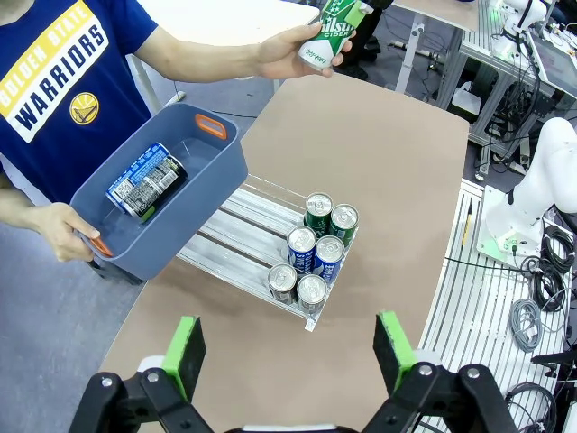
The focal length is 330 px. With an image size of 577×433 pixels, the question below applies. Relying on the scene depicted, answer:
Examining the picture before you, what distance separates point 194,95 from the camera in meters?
2.23

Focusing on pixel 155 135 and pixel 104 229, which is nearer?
pixel 104 229

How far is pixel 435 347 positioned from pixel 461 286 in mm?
188

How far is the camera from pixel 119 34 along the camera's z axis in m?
0.53

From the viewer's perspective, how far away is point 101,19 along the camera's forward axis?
0.47 metres

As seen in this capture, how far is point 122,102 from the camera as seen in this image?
1.935 feet

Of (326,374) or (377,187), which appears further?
(377,187)

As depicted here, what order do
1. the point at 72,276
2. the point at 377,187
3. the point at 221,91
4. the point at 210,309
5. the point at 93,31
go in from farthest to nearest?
1. the point at 221,91
2. the point at 72,276
3. the point at 377,187
4. the point at 210,309
5. the point at 93,31

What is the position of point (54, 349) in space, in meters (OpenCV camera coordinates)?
(-1.339, 0.747, 1.395)

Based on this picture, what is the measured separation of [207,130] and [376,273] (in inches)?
17.87

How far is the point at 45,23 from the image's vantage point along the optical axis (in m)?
0.36

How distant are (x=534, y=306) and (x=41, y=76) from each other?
128.3 centimetres

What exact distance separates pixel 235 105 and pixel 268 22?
3.414 feet

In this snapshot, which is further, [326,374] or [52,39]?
[326,374]

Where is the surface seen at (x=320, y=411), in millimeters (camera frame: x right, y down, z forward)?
(60, 378, 556)

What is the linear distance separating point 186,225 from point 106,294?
1443mm

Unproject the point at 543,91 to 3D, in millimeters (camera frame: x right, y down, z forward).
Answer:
(1395, -698, 1294)

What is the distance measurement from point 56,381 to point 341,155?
6.081 feet

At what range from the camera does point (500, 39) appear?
4.098ft

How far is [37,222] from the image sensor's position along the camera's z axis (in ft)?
1.41

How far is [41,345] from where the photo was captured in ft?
4.58

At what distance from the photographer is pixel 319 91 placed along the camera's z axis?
0.95m

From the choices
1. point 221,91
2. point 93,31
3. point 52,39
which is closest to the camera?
point 52,39
